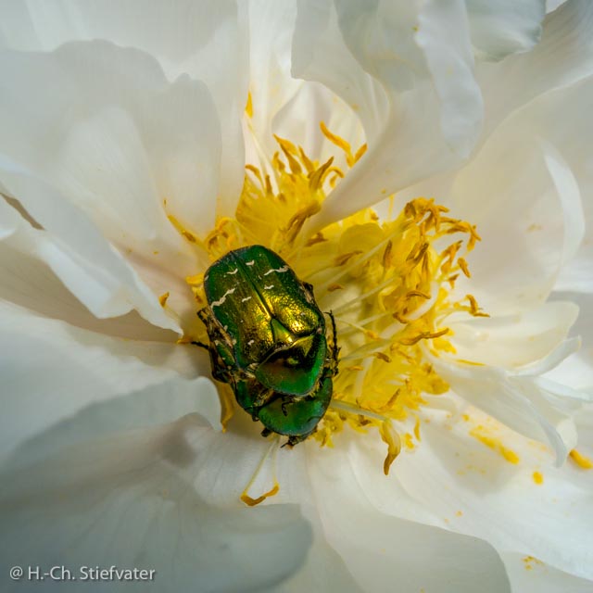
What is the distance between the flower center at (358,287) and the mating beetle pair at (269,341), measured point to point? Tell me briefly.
They're about 1.9 cm apart.
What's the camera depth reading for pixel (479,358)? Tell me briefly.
Looks like 15.5 cm.
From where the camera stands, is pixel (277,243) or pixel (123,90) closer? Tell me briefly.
Pixel (123,90) sits closer.
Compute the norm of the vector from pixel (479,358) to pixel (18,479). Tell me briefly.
Roughly 6.5 cm in a straight line.
